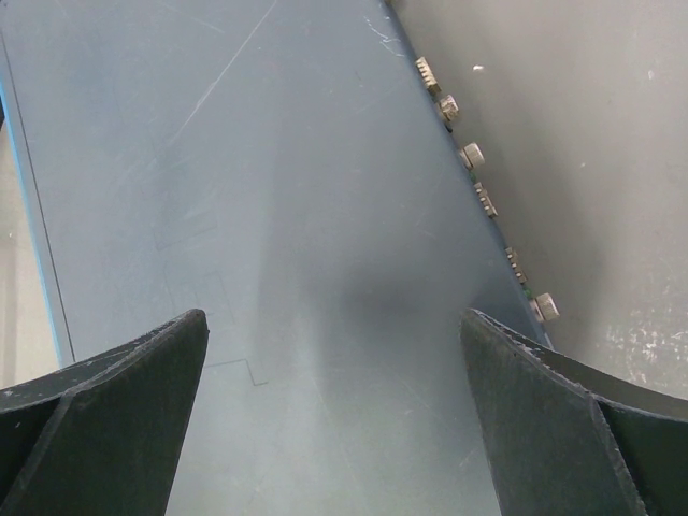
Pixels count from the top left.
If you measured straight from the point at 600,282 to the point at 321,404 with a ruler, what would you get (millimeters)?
127
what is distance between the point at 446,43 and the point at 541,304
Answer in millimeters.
131
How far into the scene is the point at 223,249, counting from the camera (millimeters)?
212
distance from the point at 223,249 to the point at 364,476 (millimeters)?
124
